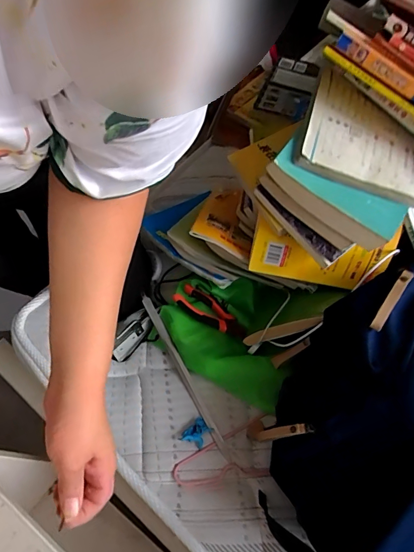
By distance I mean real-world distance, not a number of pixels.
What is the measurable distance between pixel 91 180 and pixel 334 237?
31.3 centimetres

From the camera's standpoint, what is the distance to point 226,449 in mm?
536

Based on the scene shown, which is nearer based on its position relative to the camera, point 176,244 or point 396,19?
point 396,19

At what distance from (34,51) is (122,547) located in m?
0.897

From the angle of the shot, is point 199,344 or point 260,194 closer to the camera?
point 260,194

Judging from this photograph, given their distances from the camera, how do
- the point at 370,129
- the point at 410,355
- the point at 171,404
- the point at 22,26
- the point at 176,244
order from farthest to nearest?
1. the point at 176,244
2. the point at 171,404
3. the point at 370,129
4. the point at 410,355
5. the point at 22,26

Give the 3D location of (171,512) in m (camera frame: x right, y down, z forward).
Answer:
(-0.052, 0.342, 0.501)

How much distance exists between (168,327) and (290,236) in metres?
0.254

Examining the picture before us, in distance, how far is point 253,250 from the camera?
0.560 m

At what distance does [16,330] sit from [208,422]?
0.387 metres

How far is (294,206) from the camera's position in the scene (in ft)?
1.590

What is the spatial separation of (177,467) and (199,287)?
0.966 ft

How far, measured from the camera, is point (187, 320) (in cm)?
62.7

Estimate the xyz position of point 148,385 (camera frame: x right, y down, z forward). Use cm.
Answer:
(-9.7, 18.3, 59.6)

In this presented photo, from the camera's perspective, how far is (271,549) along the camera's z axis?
0.469m

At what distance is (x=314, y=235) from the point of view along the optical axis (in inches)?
19.30

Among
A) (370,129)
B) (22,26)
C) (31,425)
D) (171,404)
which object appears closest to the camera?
(22,26)

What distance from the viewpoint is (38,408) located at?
71.1cm

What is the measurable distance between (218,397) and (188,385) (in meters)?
0.054

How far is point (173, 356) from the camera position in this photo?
2.022ft

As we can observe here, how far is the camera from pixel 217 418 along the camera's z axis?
560 millimetres

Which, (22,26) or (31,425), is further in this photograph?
(31,425)

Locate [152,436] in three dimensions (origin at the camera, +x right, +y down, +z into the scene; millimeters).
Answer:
(-85, 249, 549)
